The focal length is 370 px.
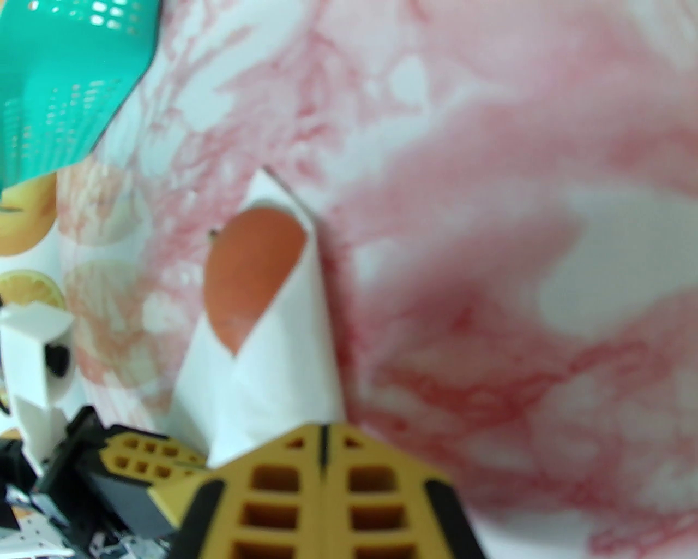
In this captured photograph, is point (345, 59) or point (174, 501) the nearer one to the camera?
point (345, 59)

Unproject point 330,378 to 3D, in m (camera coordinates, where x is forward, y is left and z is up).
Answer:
(0.094, -0.001, -0.031)

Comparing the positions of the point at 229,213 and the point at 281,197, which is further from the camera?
the point at 229,213

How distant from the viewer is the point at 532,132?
0.061 m

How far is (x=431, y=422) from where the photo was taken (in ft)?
0.272

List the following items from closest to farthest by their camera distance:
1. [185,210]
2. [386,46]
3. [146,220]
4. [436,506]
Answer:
[436,506] < [386,46] < [185,210] < [146,220]

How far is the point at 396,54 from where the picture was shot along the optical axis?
78mm

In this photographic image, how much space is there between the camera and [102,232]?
25.6cm

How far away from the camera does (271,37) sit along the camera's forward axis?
0.345 ft

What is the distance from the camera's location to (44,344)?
120 millimetres

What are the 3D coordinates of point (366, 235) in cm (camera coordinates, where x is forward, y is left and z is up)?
(9.1, -1.0, 0.7)

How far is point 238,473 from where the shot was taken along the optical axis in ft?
0.208

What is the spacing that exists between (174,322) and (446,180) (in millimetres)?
149

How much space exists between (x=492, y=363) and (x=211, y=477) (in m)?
0.064

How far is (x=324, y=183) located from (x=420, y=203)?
29mm

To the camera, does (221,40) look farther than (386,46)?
Yes

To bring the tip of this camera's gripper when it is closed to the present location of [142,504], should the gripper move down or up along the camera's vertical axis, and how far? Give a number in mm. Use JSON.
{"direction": "down", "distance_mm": 72}

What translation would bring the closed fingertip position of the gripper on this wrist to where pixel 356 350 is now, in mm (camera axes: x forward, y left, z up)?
(7, -5, 25)

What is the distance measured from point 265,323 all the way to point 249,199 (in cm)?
4.4

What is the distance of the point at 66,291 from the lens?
1.545ft

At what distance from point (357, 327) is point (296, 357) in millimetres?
18

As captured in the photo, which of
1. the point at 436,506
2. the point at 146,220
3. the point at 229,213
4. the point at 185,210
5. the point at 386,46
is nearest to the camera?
the point at 436,506

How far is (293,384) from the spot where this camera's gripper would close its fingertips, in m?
0.021

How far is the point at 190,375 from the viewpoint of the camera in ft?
0.538

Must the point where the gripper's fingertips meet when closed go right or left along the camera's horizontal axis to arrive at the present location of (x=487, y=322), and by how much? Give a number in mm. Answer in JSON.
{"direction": "right", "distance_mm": 32}

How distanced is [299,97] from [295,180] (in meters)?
0.025

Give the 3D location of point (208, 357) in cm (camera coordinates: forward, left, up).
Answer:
(14.7, 5.1, -4.0)
